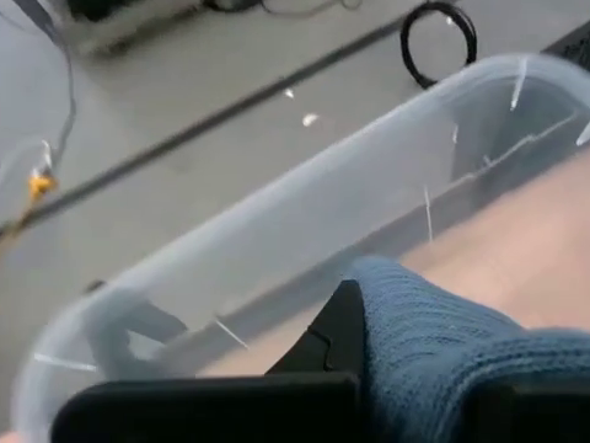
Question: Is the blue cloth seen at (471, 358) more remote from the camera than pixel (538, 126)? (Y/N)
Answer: N.

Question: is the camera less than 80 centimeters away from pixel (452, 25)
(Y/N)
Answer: N.

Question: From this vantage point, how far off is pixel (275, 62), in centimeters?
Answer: 166.5 centimeters.

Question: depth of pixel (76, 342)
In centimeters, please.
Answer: 16.2 centimeters.

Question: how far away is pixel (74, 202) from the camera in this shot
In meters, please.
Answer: 1.598 meters.

